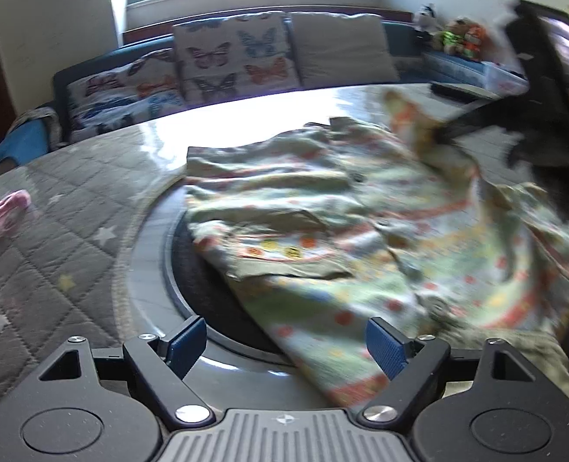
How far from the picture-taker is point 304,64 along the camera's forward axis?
163.3 cm

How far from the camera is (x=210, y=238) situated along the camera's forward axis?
8.77 inches

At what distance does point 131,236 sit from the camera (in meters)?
0.259

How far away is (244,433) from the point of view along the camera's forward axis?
0.050 meters

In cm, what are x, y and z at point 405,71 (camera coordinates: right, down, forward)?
(79.4, -106.3, 183.0)

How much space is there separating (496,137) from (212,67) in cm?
146.6

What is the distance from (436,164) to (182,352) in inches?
11.33

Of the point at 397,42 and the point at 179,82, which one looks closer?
the point at 179,82

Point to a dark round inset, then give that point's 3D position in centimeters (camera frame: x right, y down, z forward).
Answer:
(198,269), at (-6.4, 2.8, 23.3)

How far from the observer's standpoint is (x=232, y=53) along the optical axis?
1.479 metres

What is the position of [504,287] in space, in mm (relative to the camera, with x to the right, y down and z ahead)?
(157, 39, 188)

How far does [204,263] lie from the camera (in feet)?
0.778

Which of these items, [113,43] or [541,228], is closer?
[541,228]

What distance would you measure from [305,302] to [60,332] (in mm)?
177

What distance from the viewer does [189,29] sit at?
1.385 m

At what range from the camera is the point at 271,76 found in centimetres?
157.4

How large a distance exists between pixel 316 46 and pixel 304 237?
1.718m

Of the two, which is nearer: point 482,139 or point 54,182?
point 54,182
